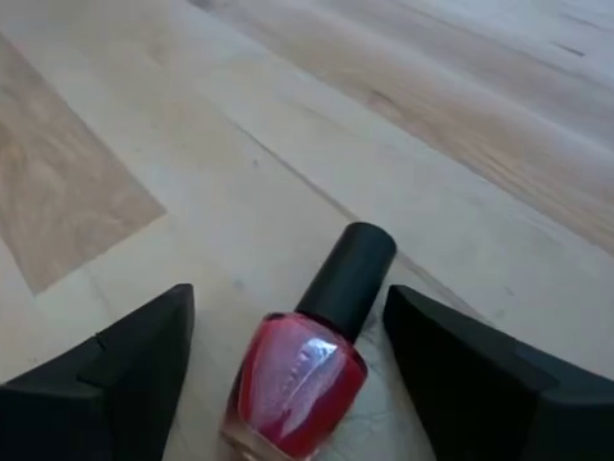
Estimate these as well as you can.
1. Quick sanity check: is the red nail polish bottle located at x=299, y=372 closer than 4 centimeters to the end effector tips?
Yes
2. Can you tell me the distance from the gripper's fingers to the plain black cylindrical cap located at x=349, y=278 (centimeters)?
Around 1.8 centimeters
